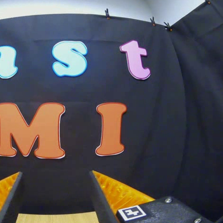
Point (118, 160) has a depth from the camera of 795 mm.
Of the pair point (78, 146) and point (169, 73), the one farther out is point (169, 73).
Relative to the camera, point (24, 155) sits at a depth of 647 mm.
